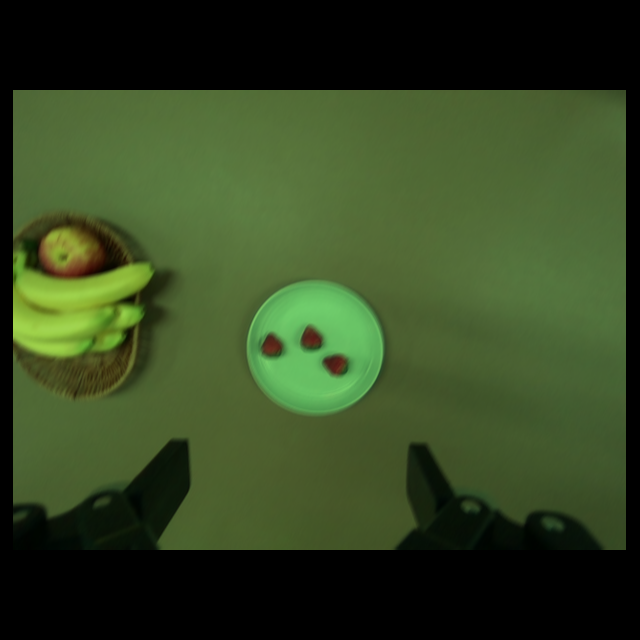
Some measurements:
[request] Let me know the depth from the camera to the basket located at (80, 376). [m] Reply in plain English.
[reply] 0.581 metres from the camera.
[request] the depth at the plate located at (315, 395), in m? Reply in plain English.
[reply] Approximately 0.571 metres.
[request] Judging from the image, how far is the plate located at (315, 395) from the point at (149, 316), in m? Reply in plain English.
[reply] Straight line: 0.284 metres.
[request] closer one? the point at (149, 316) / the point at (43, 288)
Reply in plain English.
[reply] Going with the point at (43, 288).
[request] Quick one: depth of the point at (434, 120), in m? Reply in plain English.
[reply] 0.500 metres or so.
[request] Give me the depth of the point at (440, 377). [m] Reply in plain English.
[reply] It's roughly 0.563 metres from the lens.
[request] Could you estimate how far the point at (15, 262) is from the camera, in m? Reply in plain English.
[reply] 0.499 metres or so.
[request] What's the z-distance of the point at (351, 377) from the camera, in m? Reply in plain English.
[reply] Roughly 0.562 metres from the viewpoint.
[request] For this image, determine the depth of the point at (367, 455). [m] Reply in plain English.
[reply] That's 0.593 metres.
